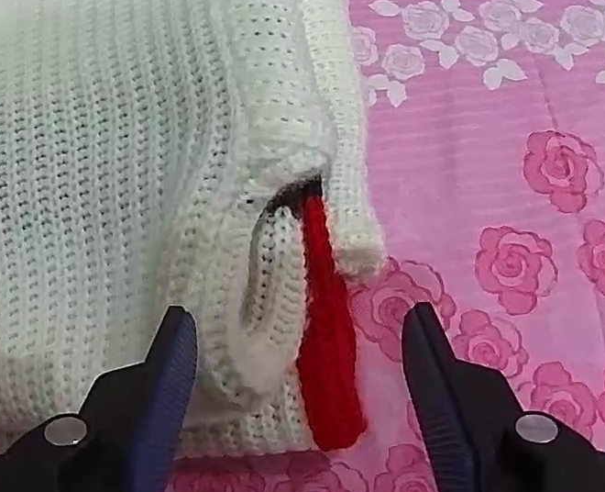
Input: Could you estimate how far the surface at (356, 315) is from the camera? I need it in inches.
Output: 8.3
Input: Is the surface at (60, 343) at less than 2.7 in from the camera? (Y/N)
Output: N
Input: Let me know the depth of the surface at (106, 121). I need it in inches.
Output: 6.9
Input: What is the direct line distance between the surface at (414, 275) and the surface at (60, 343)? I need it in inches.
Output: 5.2
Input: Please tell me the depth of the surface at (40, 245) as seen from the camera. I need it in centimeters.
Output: 17.4
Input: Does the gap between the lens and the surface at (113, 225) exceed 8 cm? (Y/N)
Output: Y
